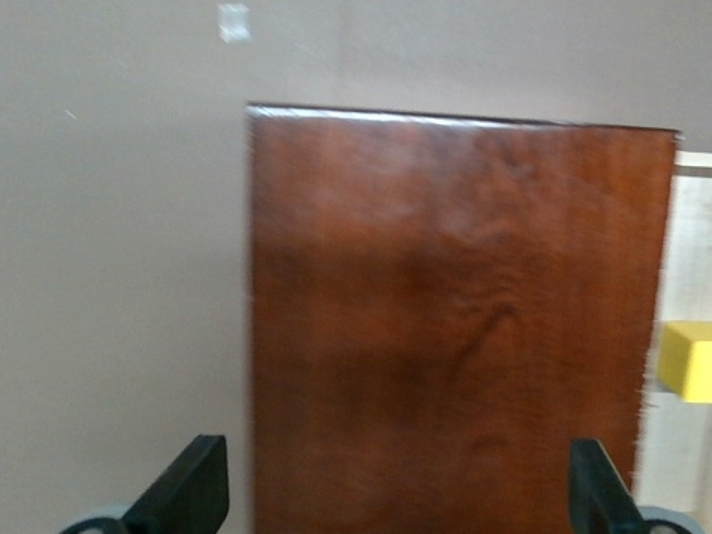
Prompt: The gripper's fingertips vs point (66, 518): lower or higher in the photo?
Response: higher

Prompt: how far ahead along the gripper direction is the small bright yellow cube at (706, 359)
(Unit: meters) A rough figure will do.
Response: 0.26 m

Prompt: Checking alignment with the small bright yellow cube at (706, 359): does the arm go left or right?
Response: right

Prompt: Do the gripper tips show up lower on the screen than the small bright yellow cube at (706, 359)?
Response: yes

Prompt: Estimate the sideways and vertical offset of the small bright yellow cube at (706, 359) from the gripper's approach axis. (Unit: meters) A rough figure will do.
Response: right 0.21 m, down 0.05 m

